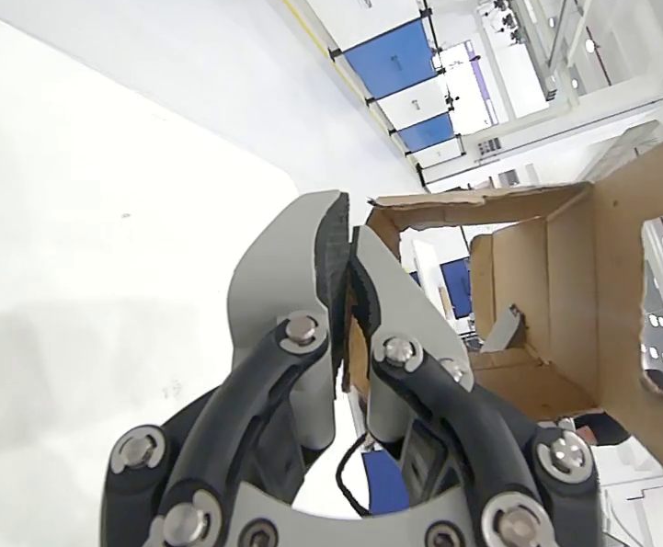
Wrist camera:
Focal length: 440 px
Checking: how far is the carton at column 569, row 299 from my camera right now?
The camera is 8.2 in from the carton at column 569, row 299.

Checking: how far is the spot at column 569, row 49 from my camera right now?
The camera is 232.4 in from the spot at column 569, row 49.

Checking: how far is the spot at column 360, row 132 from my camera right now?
The camera is 186.8 in from the spot at column 360, row 132.

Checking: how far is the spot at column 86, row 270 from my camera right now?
The camera is 14.1 in from the spot at column 86, row 270.

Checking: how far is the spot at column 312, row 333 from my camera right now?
The camera is 3.5 in from the spot at column 312, row 333.

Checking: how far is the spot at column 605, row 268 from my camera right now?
The camera is 7.1 in from the spot at column 605, row 268.

